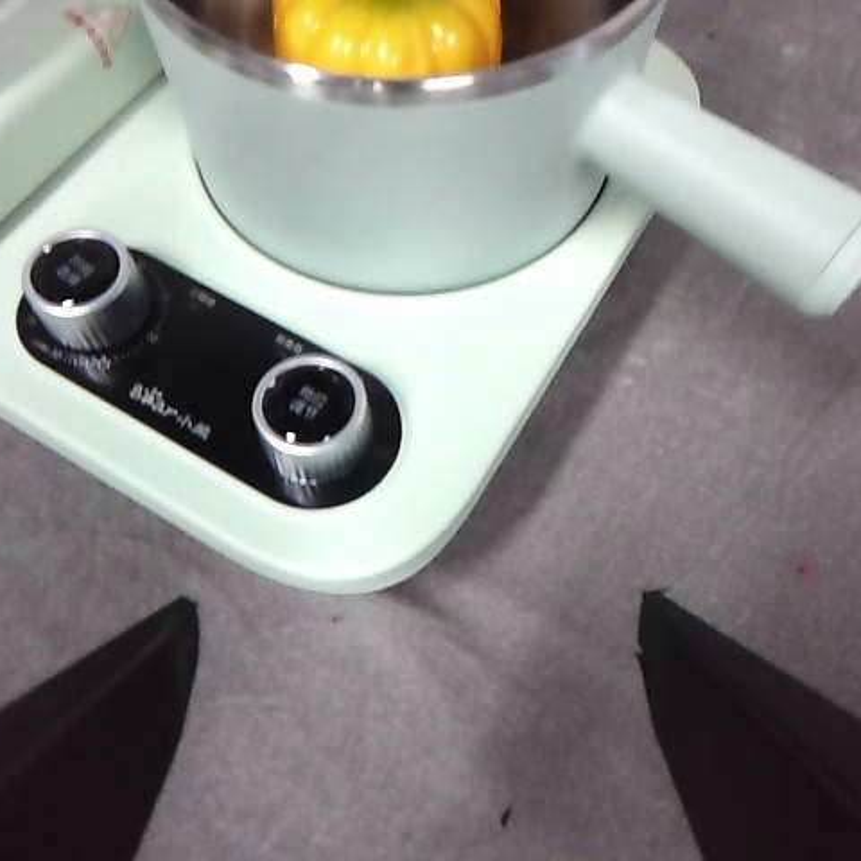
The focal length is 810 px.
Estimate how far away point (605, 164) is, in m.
0.23
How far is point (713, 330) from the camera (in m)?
0.33
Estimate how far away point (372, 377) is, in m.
0.25
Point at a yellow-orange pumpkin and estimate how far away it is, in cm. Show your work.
Pixel: (388, 33)
Opposite edges: (275, 39), (499, 39)
Apparent size = 499 - 275 = 224 px
Actual size ≈ 7.4 cm
Depth = focal length · actual size / apparent size = 810 · 7.4 / 224 = 26.8 cm
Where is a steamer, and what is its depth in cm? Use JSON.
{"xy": [420, 180], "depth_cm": 22.2}
